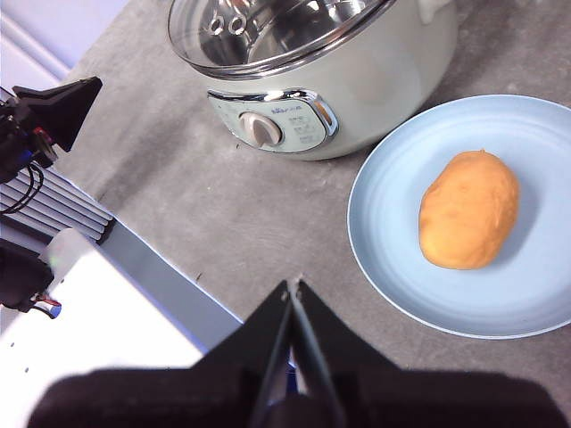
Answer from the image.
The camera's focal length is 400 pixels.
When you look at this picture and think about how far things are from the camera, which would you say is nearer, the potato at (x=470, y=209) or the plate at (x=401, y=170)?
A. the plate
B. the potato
B.
